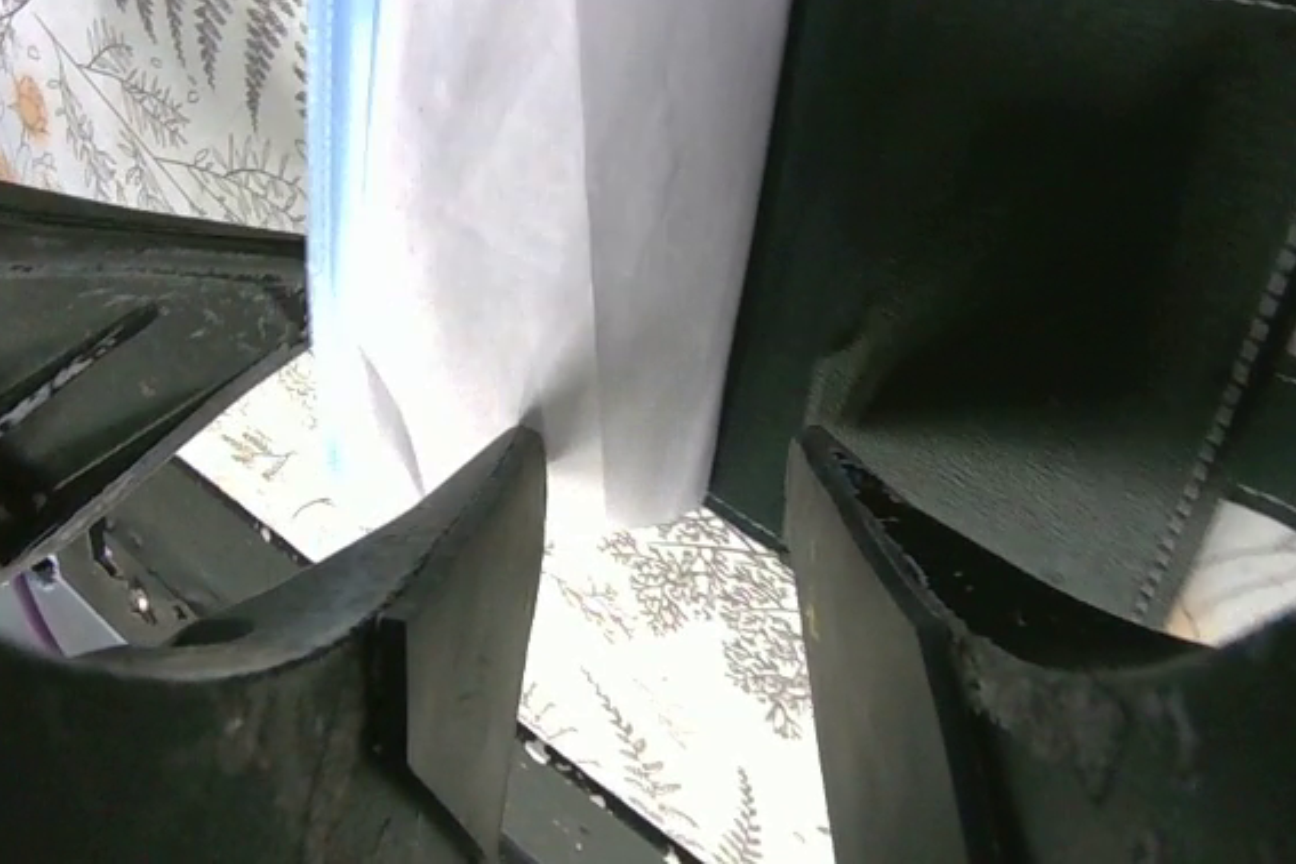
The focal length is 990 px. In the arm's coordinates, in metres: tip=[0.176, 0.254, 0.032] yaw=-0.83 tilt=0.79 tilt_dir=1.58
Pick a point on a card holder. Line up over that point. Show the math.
Card holder: pixel (1075, 142)
Where the gripper would land: (734, 403)
Offset right in the picture ≈ 0.047 m
Offset up in the picture ≈ 0.048 m
Picture right, in the arm's axes = (cos(yaw), sin(yaw)) = (cos(-0.83), sin(-0.83)) = (0.675, -0.738)
Picture up, in the arm's axes = (-sin(yaw), cos(yaw)) = (0.738, 0.675)
Move = offset right × picture right + offset up × picture up = 0.047 × (0.675, -0.738) + 0.048 × (0.738, 0.675) = (0.067, -0.002) m
Target = tip + move = (0.176, 0.254) + (0.067, -0.002) = (0.243, 0.252) m
Length of the move = √(0.067² + (-0.002)²) = 0.067 m
Lined up already (within 0.02 m)? 0.067 ≥ 0.02, so no
